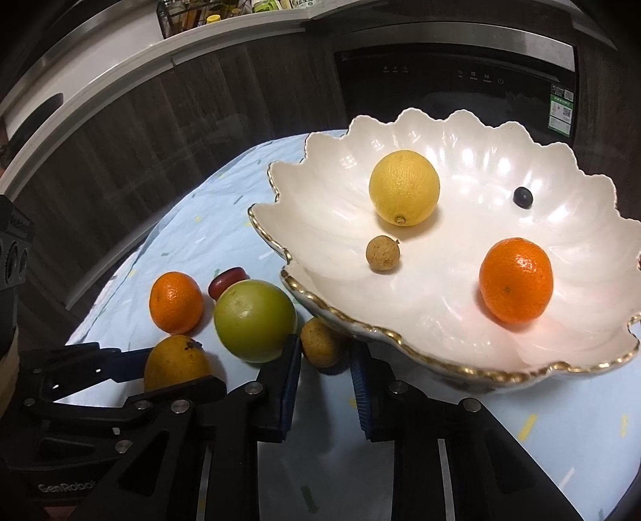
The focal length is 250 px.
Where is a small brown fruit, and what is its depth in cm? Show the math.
Position in the image: (381, 254)
Edges: (379, 235), (386, 270)
Size in the image = √((386 − 379)² + (270 − 235)²) = 36 px
Physical size ≈ 2.2 cm
Depth = focal length × physical size ÷ size in the image = 250 × 2.2 ÷ 36 = 15.3 cm
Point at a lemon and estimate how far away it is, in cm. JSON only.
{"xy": [404, 181], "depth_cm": 14.7}
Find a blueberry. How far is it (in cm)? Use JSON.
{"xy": [524, 198], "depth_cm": 16.0}
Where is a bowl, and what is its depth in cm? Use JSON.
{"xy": [426, 308], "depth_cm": 13.0}
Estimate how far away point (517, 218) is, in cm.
16.1
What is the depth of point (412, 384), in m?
0.11
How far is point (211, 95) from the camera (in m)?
0.41
